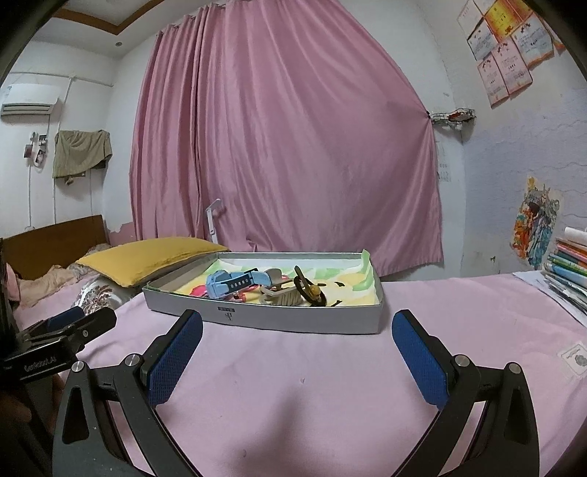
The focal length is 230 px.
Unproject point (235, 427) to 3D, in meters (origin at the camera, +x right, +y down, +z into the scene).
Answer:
(-0.044, 0.131, 0.121)

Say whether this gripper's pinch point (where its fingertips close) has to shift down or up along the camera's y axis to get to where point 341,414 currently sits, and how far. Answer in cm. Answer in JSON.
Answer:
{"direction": "down", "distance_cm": 8.8}

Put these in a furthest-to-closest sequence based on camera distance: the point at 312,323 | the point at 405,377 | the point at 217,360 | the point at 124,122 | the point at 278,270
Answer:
the point at 124,122 > the point at 278,270 > the point at 312,323 > the point at 217,360 > the point at 405,377

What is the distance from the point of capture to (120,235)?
75.34 inches

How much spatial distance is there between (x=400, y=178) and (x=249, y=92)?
1.17 meters

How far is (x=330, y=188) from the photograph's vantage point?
132.6 cm

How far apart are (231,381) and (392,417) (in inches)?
5.47

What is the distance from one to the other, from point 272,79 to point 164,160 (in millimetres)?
1052

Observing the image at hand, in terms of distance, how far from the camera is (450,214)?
3.899 ft

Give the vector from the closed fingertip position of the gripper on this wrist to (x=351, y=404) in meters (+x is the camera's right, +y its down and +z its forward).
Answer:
(0.042, 0.085, 0.011)

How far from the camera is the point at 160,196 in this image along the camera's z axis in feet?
5.25

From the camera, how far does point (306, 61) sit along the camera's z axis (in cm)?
113.3

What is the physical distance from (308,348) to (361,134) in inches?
51.02

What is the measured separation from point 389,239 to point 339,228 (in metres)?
0.32

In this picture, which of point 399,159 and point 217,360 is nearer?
point 217,360

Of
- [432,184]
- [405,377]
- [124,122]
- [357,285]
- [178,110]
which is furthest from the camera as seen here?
[124,122]

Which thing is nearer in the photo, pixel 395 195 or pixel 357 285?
pixel 357 285

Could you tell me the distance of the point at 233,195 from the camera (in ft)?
4.89

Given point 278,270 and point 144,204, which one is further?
point 144,204

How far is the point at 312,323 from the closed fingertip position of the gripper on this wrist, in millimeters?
117

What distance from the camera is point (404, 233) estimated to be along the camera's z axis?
1259 mm

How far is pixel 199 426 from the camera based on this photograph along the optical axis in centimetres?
11.7

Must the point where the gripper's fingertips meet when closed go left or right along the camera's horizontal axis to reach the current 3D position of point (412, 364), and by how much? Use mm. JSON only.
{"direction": "right", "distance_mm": 51}

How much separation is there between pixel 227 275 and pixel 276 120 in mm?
1274

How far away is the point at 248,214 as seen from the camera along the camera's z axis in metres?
1.48

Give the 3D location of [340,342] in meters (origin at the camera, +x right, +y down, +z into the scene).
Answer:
(0.048, 0.101, 0.222)

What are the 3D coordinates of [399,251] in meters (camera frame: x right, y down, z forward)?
(0.642, 0.020, 1.288)
